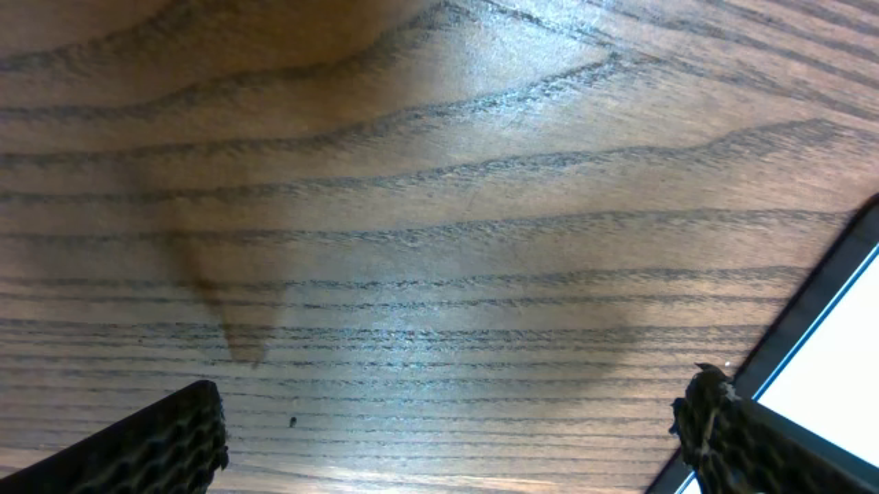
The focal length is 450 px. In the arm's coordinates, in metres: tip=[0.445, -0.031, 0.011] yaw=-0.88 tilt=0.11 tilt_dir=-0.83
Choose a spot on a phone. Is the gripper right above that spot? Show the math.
Phone: at (806, 371)
Spot straight below the gripper: (429, 352)
Gap right in the picture ≈ 0.106 m
Gap up in the picture ≈ -0.012 m
Picture right, in the arm's axes = (cos(yaw), sin(yaw)) = (cos(-0.88), sin(-0.88)) = (0.637, -0.771)
Picture up, in the arm's axes = (-sin(yaw), cos(yaw)) = (0.771, 0.637)
Move = gap right × picture right + gap up × picture up = 0.106 × (0.637, -0.771) + (-0.012) × (0.771, 0.637) = (0.058, -0.089) m
New position = tip + move = (0.445, -0.031) + (0.058, -0.089) = (0.503, -0.120) m
Distance to move = √(0.058² + (-0.089)²) = 0.106 m
Lined up (within 0.02 m)? 0.106 ≥ 0.02, so no
